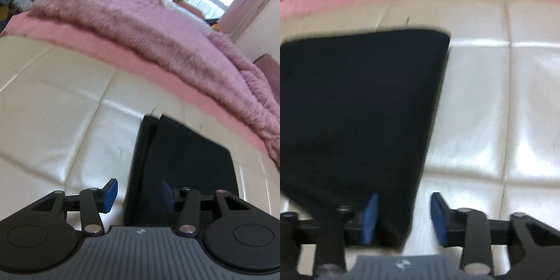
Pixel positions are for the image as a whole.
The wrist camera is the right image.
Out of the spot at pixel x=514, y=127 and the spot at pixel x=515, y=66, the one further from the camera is the spot at pixel x=515, y=66.
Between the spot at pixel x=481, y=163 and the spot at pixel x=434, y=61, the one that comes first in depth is the spot at pixel x=481, y=163.
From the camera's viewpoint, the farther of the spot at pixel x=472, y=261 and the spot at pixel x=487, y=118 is the spot at pixel x=487, y=118.
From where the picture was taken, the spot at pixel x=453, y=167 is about 21.5 cm away.
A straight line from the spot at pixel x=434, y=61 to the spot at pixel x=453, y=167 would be 12.0 cm long.
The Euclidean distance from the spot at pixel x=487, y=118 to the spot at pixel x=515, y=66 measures 8.0 cm.
